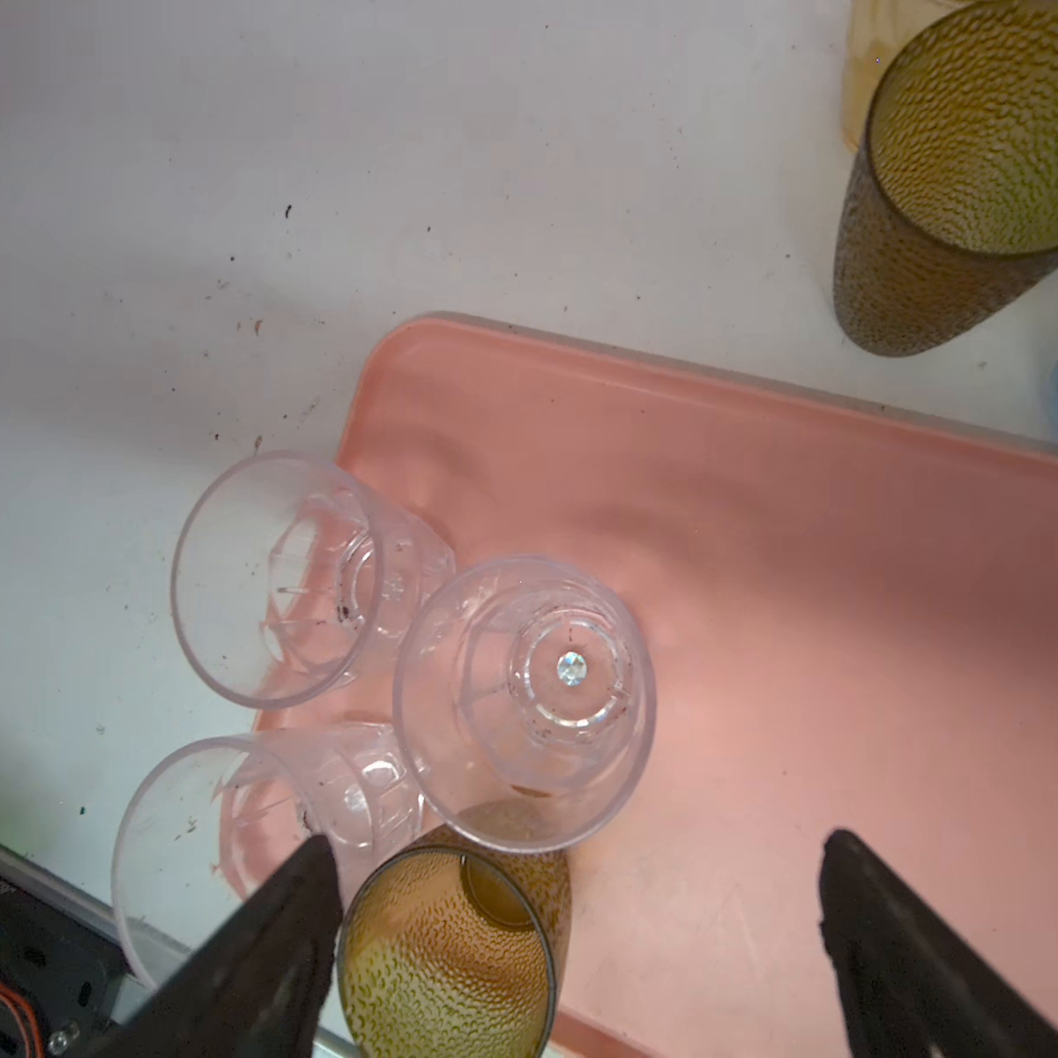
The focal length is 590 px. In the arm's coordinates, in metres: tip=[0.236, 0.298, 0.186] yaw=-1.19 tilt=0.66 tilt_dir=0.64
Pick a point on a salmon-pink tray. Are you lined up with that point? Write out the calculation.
Salmon-pink tray: pixel (958, 633)
Where the gripper would land if lowered straight down: (651, 722)
Gap right in the picture ≈ 0.127 m
Gap up in the picture ≈ 0.037 m
Picture right, in the arm's axes = (cos(yaw), sin(yaw)) = (cos(-1.19), sin(-1.19)) = (0.372, -0.928)
Picture up, in the arm's axes = (-sin(yaw), cos(yaw)) = (0.928, 0.372)
Move = gap right * picture right + gap up * picture up = 0.127 * (0.372, -0.928) + 0.037 * (0.928, 0.372) = (0.082, -0.104) m
New position = tip + move = (0.236, 0.298) + (0.082, -0.104) = (0.318, 0.194) m
Length of the move = sqrt(0.082^2 + (-0.104)^2) = 0.132 m
Lined up (within 0.02 m)? 0.132 >= 0.02, so no
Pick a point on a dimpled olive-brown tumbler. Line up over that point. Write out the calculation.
Dimpled olive-brown tumbler: pixel (1017, 115)
Where the gripper would land if lowered straight down: (651, 722)
Gap right in the picture ≈ 0.126 m
Gap up in the picture ≈ 0.190 m
Picture right, in the arm's axes = (cos(yaw), sin(yaw)) = (cos(-1.19), sin(-1.19)) = (0.372, -0.928)
Picture up, in the arm's axes = (-sin(yaw), cos(yaw)) = (0.928, 0.372)
Move = gap right * picture right + gap up * picture up = 0.126 * (0.372, -0.928) + 0.190 * (0.928, 0.372) = (0.223, -0.046) m
New position = tip + move = (0.236, 0.298) + (0.223, -0.046) = (0.459, 0.252) m
Length of the move = sqrt(0.223^2 + (-0.046)^2) = 0.228 m
Lined up before moving (within 0.02 m)? 0.228 >= 0.02, so no
